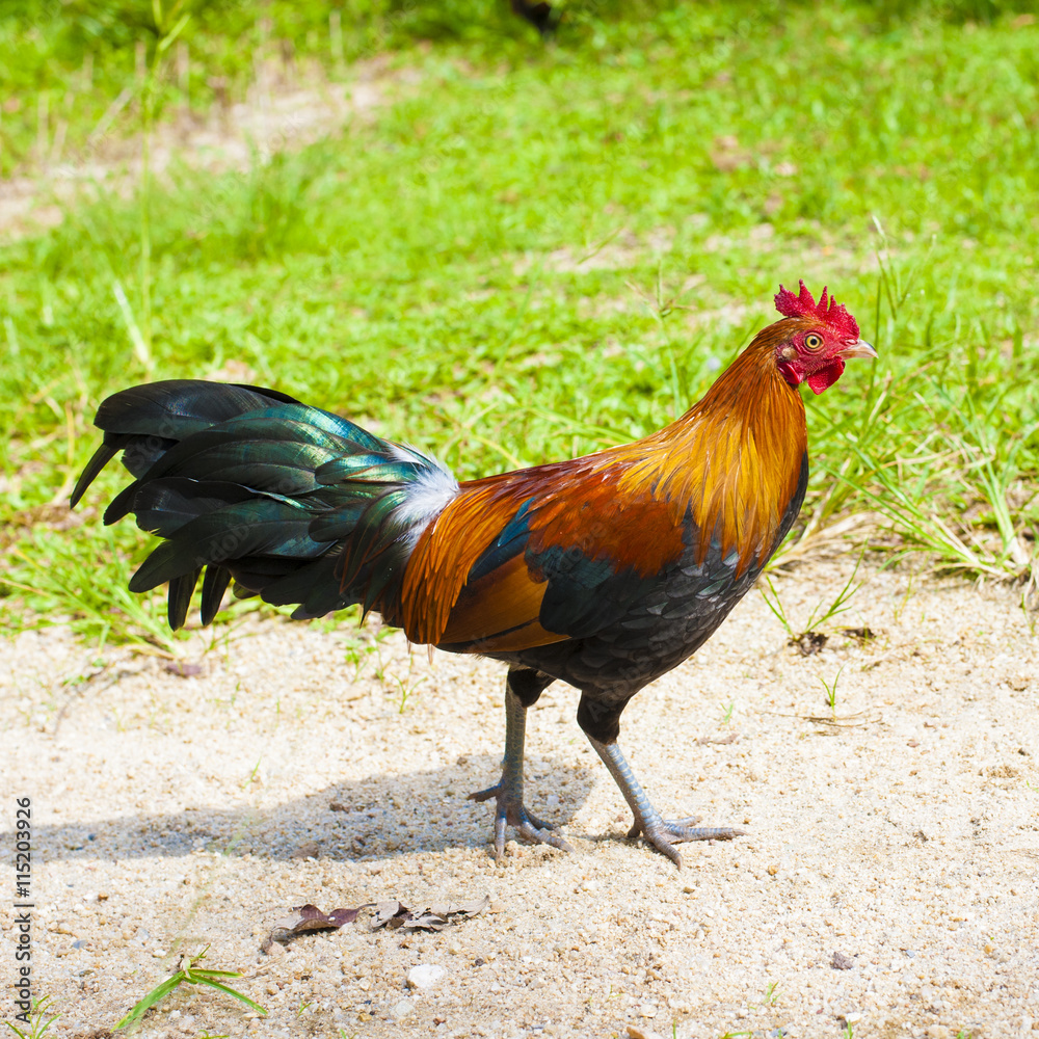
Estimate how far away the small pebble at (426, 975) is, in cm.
248.4
